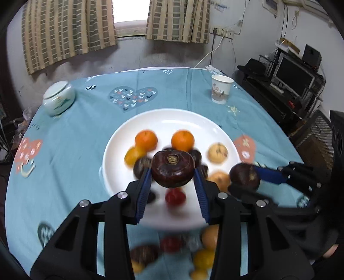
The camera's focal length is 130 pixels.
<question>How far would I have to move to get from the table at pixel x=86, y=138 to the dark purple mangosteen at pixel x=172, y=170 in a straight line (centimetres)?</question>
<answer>26.9 centimetres</answer>
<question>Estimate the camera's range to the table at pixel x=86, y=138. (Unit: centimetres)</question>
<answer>27.5 centimetres</answer>
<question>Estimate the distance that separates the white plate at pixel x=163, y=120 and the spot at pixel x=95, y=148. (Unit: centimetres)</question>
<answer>17.2 centimetres</answer>
